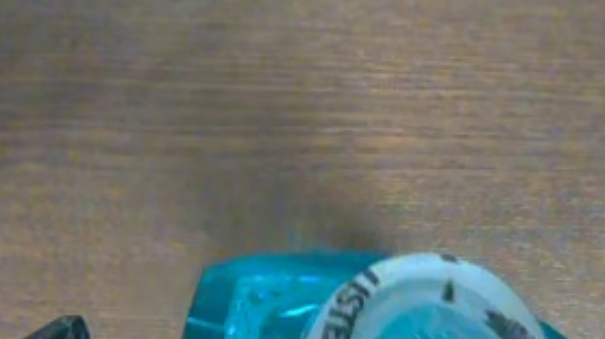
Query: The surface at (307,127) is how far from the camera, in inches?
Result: 10.8 inches from the camera.
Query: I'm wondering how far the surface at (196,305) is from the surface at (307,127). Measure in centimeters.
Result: The distance is about 14.6 centimeters.
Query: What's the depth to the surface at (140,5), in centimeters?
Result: I'd estimate 28.6 centimeters.
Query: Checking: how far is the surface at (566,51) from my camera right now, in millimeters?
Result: The camera is 279 millimeters from the surface at (566,51).
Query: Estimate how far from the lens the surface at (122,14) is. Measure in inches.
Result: Estimated at 11.3 inches.
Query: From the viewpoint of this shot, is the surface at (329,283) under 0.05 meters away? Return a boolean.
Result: false
